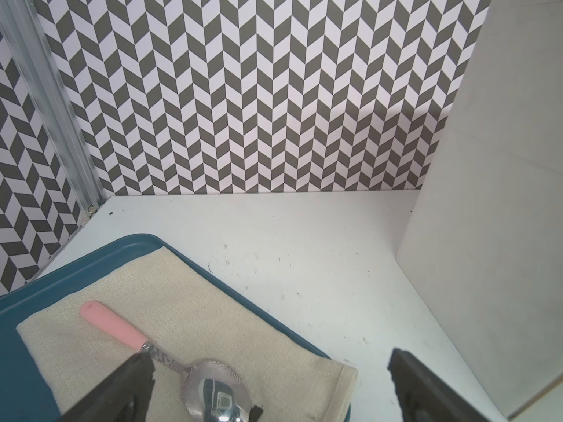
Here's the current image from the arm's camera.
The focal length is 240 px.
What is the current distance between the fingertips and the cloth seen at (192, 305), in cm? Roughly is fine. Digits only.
17
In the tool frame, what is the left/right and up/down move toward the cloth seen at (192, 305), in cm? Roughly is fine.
left by 7; down by 10
